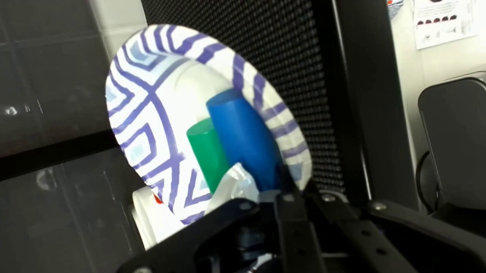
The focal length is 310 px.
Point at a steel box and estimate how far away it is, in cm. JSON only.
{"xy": [459, 138], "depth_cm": 54.4}
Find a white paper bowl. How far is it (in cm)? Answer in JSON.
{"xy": [142, 113], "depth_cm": 20.4}
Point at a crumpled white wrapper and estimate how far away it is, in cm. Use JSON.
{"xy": [237, 185], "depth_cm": 15.5}
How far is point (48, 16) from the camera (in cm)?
38.4
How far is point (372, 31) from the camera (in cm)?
18.8
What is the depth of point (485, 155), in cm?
52.0
